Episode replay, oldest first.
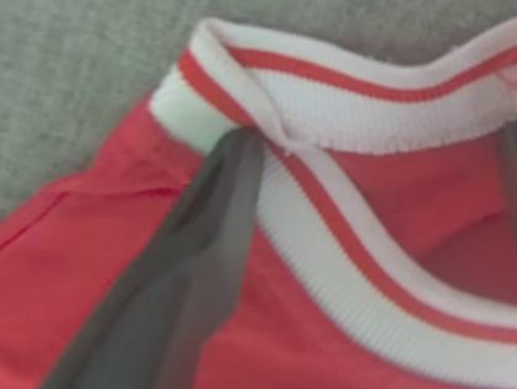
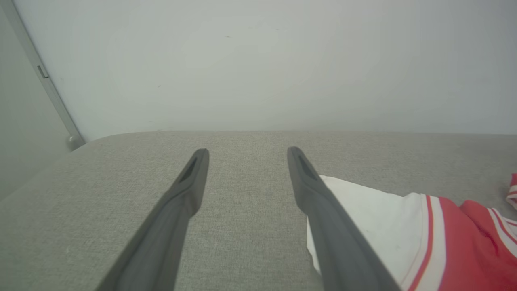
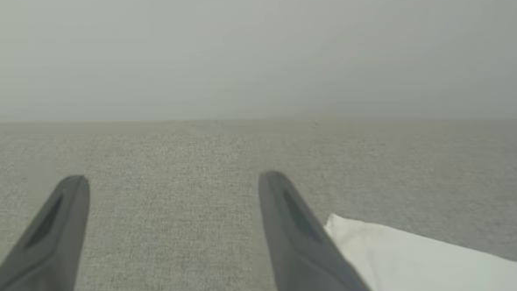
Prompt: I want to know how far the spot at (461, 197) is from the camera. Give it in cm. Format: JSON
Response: {"answer_cm": 27.1}

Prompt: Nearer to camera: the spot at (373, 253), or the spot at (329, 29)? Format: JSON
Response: {"answer": "spot at (373, 253)"}

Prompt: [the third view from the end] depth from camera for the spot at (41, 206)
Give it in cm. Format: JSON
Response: {"answer_cm": 10.8}

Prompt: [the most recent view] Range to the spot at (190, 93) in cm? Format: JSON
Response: {"answer_cm": 54.1}

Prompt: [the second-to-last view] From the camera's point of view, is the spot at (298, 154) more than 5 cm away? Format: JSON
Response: {"answer": true}

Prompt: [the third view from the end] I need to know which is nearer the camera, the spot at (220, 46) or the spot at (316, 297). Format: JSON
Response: {"answer": "spot at (220, 46)"}

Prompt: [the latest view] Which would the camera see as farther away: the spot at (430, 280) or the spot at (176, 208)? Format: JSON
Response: {"answer": "spot at (176, 208)"}

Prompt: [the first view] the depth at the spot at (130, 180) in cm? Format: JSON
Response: {"answer_cm": 10.1}

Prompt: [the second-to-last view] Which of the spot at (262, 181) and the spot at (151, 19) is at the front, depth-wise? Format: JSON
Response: {"answer": "spot at (262, 181)"}

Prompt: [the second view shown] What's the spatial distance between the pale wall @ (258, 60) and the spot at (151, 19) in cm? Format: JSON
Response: {"answer_cm": 27.2}

